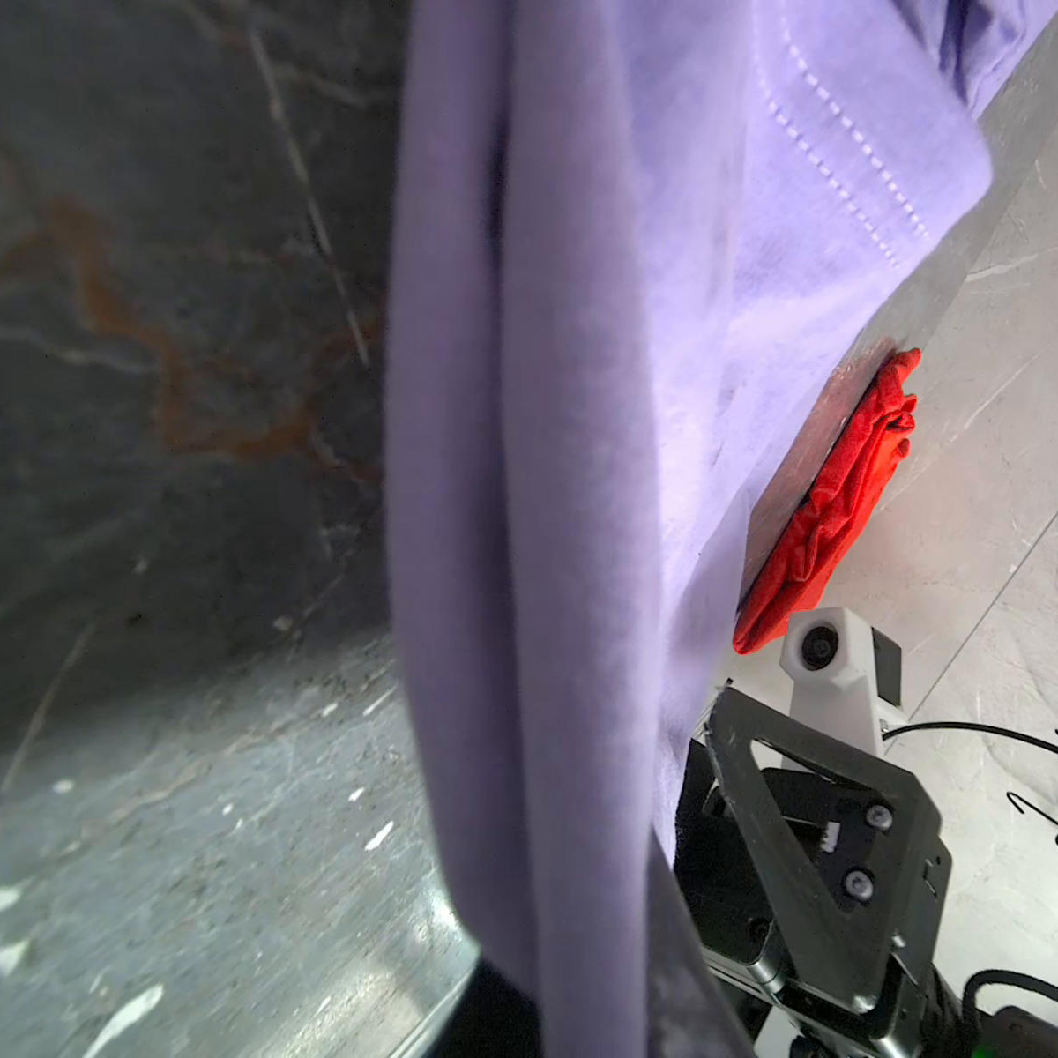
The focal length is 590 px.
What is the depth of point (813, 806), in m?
0.196
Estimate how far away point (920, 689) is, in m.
0.653
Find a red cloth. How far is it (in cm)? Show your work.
Position in the image: (868, 450)
Edge pixels: (751, 652), (904, 393)
Apparent span = √((904 − 751)² + (652 − 393)²) = 301 px
Physical span ≈ 20.7 cm
Depth = focal length × physical span / apparent span = 590 × 20.7 / 301 = 40.6 cm
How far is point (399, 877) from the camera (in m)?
0.167
